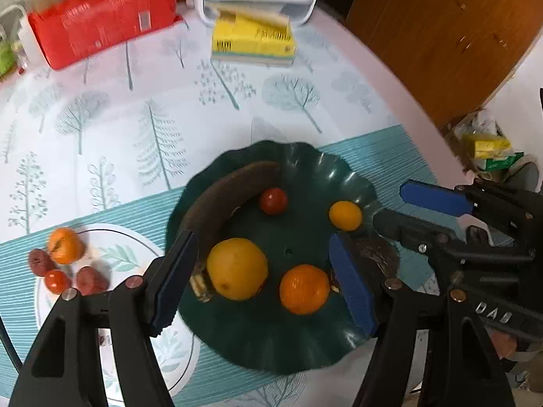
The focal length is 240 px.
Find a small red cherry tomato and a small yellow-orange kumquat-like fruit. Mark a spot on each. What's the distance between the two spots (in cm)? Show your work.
Small red cherry tomato: at (273, 201), depth ≈ 23.2 cm
Small yellow-orange kumquat-like fruit: at (345, 215), depth ≈ 23.4 cm
Difference in the image plane ≈ 7.7 cm
Depth difference = 23.4 - 23.2 = 0.2 cm
Total distance = √(difference in the image plane² + depth difference²) = √(7.7² + 0.2²) = 7.7 cm
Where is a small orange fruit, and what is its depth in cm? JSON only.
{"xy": [63, 245], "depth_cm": 16.8}
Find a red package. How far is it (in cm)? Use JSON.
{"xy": [105, 15], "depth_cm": 28.4}
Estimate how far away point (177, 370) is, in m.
0.16
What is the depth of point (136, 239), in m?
0.22
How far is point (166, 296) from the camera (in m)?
0.07
